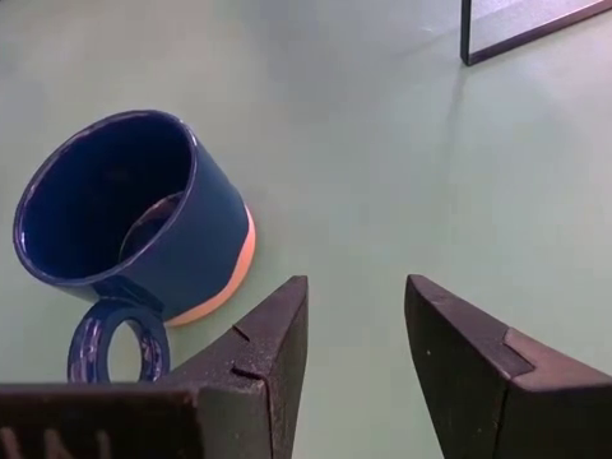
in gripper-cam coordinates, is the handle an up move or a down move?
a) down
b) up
a
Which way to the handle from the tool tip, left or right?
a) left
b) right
a
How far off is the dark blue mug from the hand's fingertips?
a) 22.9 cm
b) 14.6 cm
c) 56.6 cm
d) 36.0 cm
a
